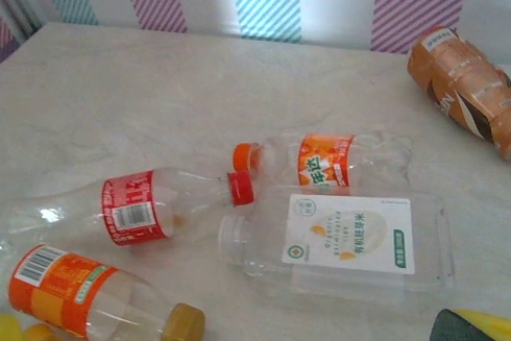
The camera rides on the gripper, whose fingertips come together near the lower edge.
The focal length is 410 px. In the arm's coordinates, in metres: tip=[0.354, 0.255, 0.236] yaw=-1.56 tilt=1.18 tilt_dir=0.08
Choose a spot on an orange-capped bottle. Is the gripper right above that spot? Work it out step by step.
Orange-capped bottle: at (324, 159)
Where the gripper would land: below the picture
Gap right in the picture ≈ 0.054 m
Gap up in the picture ≈ 0.197 m
Picture right, in the arm's axes = (cos(yaw), sin(yaw)) = (cos(-1.56), sin(-1.56)) = (0.011, -1.000)
Picture up, in the arm's axes = (-sin(yaw), cos(yaw)) = (1.000, 0.011)
Move = gap right * picture right + gap up * picture up = 0.054 * (0.011, -1.000) + 0.197 * (1.000, 0.011) = (0.198, -0.052) m
New position = tip + move = (0.354, 0.255) + (0.198, -0.052) = (0.552, 0.203) m
Distance to move = sqrt(0.198^2 + (-0.052)^2) = 0.205 m
Lined up (within 0.02 m)? 0.205 >= 0.02, so no
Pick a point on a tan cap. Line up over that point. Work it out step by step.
Tan cap: at (181, 334)
Where the gripper would land: below the picture
Gap right in the picture ≈ -0.063 m
Gap up in the picture ≈ 0.071 m
Picture right, in the arm's axes = (cos(yaw), sin(yaw)) = (cos(-1.56), sin(-1.56)) = (0.011, -1.000)
Picture up, in the arm's axes = (-sin(yaw), cos(yaw)) = (1.000, 0.011)
Move = gap right * picture right + gap up * picture up = -0.063 * (0.011, -1.000) + 0.071 * (1.000, 0.011) = (0.070, 0.064) m
New position = tip + move = (0.354, 0.255) + (0.070, 0.064) = (0.424, 0.319) m
Distance to move = sqrt(0.070^2 + 0.064^2) = 0.095 m
Lined up before the move (within 0.02 m)? 0.095 >= 0.02, so no
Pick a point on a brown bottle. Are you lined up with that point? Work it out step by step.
Brown bottle: at (471, 86)
Where the gripper would land: below the picture
Gap right in the picture ≈ 0.192 m
Gap up in the picture ≈ 0.261 m
Picture right, in the arm's axes = (cos(yaw), sin(yaw)) = (cos(-1.56), sin(-1.56)) = (0.011, -1.000)
Picture up, in the arm's axes = (-sin(yaw), cos(yaw)) = (1.000, 0.011)
Move = gap right * picture right + gap up * picture up = 0.192 * (0.011, -1.000) + 0.261 * (1.000, 0.011) = (0.263, -0.189) m
New position = tip + move = (0.354, 0.255) + (0.263, -0.189) = (0.617, 0.066) m
Distance to move = sqrt(0.263^2 + (-0.189)^2) = 0.324 m
Lined up (within 0.02 m)? 0.324 >= 0.02, so no
